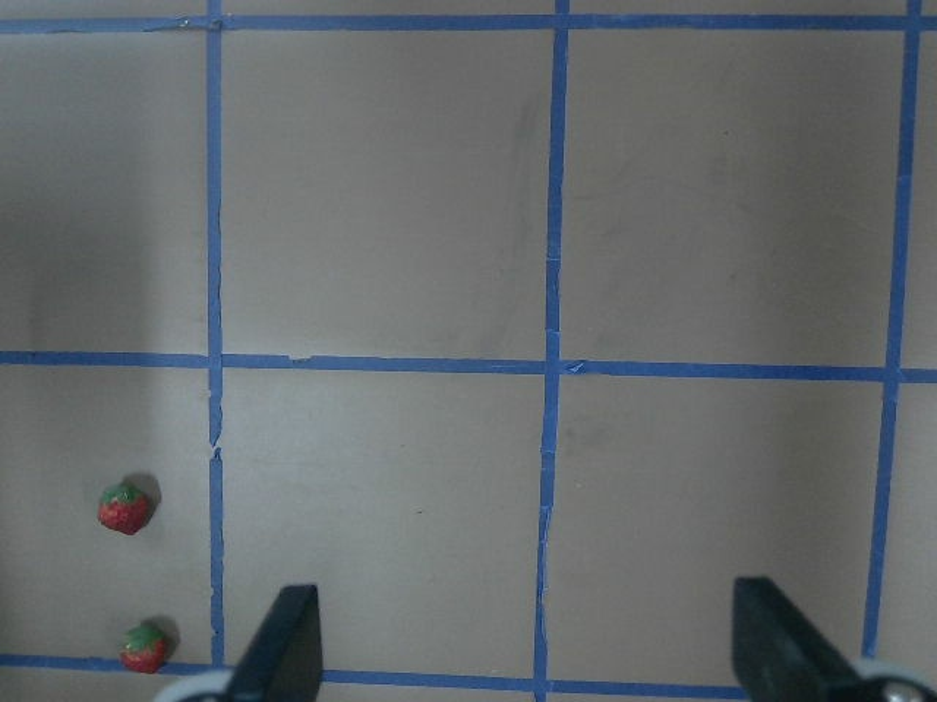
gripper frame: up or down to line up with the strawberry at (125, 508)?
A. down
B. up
A
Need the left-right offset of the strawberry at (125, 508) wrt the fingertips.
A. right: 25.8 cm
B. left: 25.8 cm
B
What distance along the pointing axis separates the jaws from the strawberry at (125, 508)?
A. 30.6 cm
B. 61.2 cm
A
